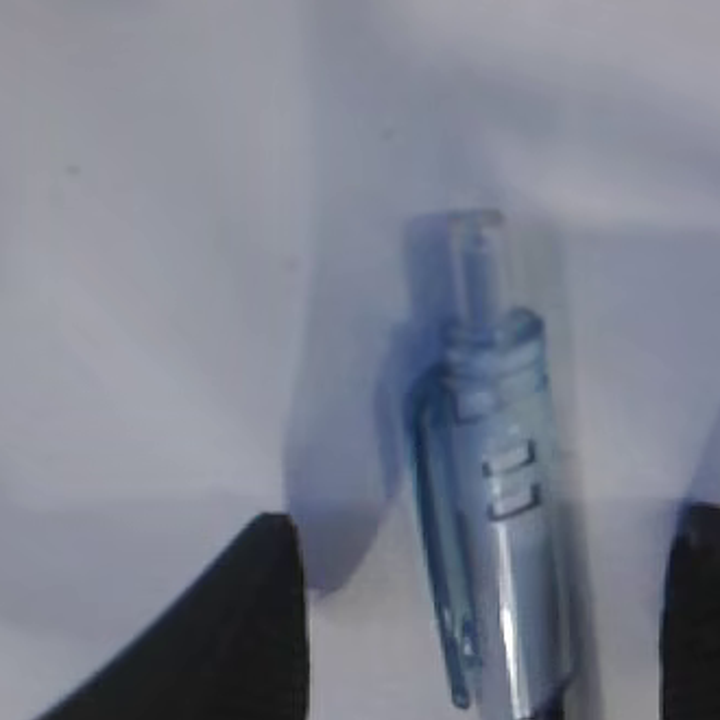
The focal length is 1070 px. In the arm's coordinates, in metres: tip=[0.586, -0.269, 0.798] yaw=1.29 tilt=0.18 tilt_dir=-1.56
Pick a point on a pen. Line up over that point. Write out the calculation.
Pen: pixel (478, 406)
Going straight down, the gripper lands at: (476, 542)
Gap right in the image ≈ 0.001 m
Gap up in the image ≈ 0.021 m
Image right, in the arm's axes = (cos(yaw), sin(yaw)) = (cos(1.29), sin(1.29)) = (0.277, 0.961)
Image up, in the arm's axes = (-sin(yaw), cos(yaw)) = (-0.961, 0.277)
Move = gap right · image right + gap up · image up = 0.001 · (0.277, 0.961) + 0.021 · (-0.961, 0.277) = (-0.020, 0.007) m
New position = tip + move = (0.586, -0.269) + (-0.020, 0.007) = (0.566, -0.262) m
Length of the move = √((-0.020)² + 0.007²) = 0.021 m
Lined up to begin with (within 0.02 m)? 0.021 ≥ 0.02, so no
